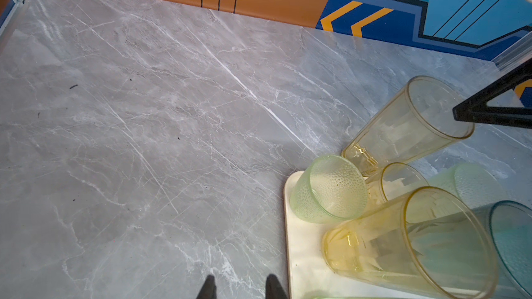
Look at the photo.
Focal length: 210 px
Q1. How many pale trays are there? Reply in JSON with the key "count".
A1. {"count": 1}

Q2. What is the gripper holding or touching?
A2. Possibly the rim of a clear yellowish cup

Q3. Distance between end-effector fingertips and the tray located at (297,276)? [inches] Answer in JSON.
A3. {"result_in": 8.0}

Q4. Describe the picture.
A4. Several translucent yellow and green cups sit on a pale tray on a grey marble-patterned surface, with a black gripper part at the right and an orange and blue patterned area at the top.

